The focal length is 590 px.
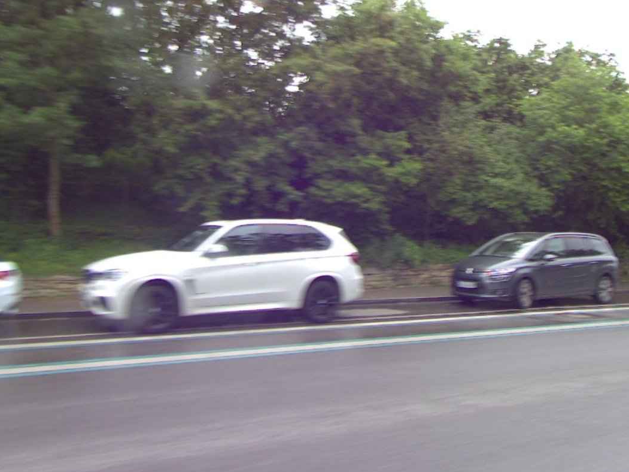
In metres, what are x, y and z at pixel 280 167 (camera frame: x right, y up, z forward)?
(-0.90, 1.74, 15.48)

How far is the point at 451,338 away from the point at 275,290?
299 cm

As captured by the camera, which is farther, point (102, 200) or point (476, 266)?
point (102, 200)

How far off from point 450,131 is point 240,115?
256 inches

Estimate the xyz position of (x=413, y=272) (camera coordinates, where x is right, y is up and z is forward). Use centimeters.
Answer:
(280, -100, 1670)

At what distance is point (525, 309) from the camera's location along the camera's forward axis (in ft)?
39.7

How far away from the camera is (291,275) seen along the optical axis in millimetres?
9983

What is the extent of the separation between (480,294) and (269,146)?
228 inches

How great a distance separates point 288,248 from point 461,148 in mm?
8989

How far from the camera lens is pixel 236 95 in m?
14.2

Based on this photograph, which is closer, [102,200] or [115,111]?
[115,111]

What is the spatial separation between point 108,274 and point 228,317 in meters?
2.28

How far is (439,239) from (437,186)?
2.09 m

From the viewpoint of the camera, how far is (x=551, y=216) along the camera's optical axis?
21754mm

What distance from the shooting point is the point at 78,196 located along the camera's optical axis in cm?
1640

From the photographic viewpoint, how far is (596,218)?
20.2 metres

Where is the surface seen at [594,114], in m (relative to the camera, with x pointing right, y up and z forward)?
(8.28, 3.46, 17.60)

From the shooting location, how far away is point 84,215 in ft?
50.6

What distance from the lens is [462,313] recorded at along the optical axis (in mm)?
11281

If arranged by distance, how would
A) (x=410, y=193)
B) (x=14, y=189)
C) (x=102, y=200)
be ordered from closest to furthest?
(x=14, y=189)
(x=102, y=200)
(x=410, y=193)

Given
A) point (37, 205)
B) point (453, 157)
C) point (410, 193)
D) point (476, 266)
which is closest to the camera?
point (476, 266)

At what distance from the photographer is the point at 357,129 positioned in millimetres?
15544
